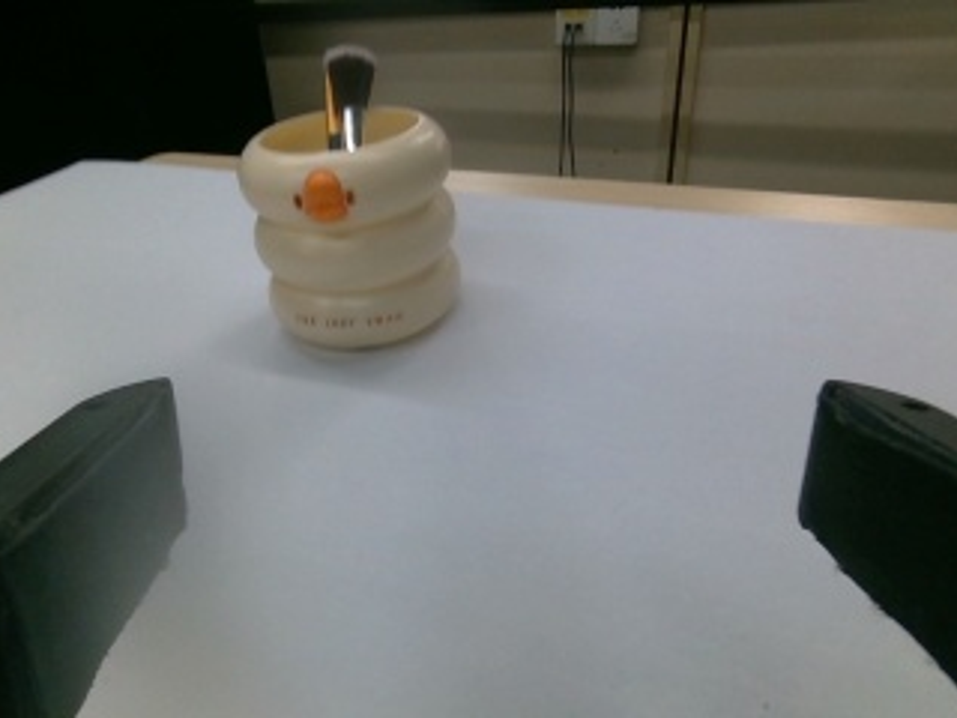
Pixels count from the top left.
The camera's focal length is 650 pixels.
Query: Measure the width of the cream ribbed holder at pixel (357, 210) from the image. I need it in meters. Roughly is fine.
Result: Just about 0.10 m.
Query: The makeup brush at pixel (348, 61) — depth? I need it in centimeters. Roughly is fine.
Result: That's 33 cm.
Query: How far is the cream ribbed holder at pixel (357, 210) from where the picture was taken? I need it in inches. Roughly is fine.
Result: That's 11 in.
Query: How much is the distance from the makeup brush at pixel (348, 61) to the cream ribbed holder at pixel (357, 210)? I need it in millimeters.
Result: It's about 97 mm.
